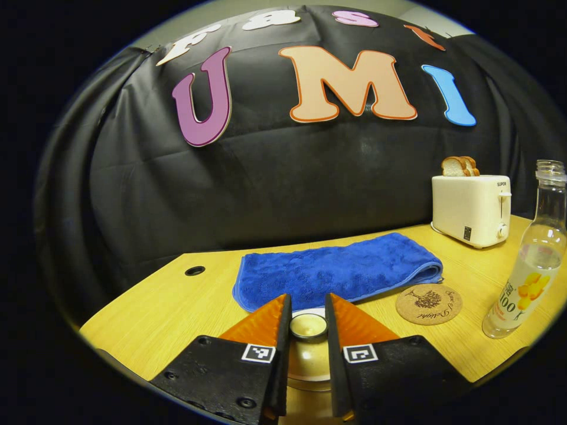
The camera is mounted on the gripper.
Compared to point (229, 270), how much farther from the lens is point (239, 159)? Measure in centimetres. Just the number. 6.4
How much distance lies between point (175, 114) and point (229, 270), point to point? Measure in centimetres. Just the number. 51.5
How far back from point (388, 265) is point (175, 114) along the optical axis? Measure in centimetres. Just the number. 18.6
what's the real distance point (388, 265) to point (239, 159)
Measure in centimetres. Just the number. 40.3
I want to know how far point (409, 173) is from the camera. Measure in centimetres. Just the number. 39.4
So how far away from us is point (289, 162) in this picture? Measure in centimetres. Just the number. 42.4
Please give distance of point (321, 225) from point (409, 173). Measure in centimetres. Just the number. 27.8
